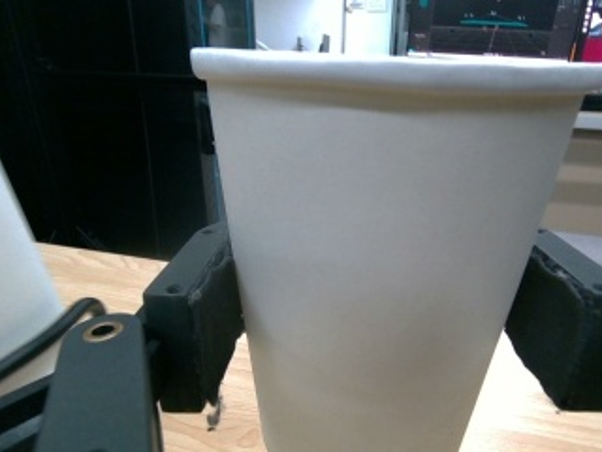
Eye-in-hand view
What is the depth value of the point at (34, 296)? Give it in mm.
156
What's the camera's distance to the point at (529, 200)? Give it in mm.
60
770 millimetres — is the point at (153, 198) closer than that to the camera? Return a boolean.
False
distance from the point at (529, 200) to the point at (153, 198)? Give it in mm.
1451
